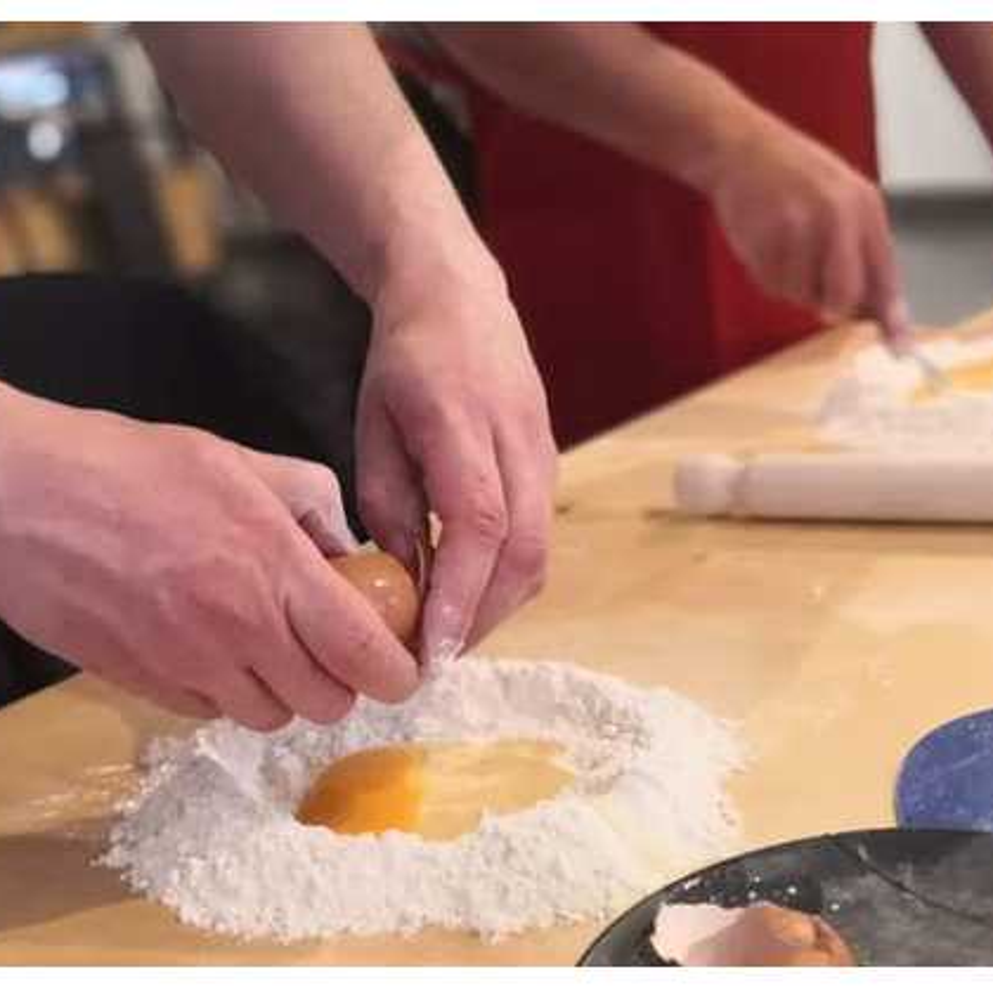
The broken eggshell in bowl @ 745,937 — real length, in centimeters? Answer in JSON.
Answer:
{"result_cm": 6.6}
